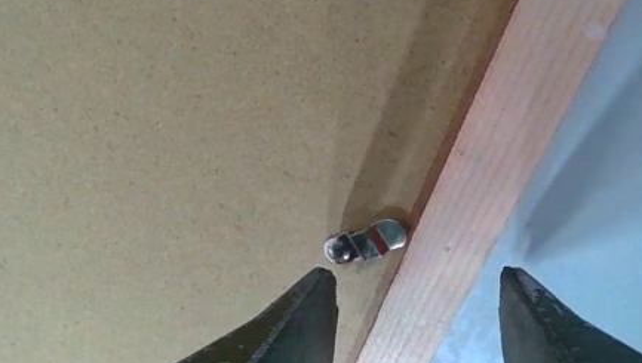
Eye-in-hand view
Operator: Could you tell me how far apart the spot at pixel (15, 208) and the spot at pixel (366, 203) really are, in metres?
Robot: 0.103 metres
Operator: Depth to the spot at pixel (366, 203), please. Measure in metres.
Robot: 0.148 metres
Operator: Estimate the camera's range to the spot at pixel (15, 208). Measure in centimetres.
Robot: 19.0 centimetres
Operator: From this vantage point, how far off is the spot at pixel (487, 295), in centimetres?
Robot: 15.6 centimetres
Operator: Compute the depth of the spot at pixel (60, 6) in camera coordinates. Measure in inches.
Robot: 6.0 inches
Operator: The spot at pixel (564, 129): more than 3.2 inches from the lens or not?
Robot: yes
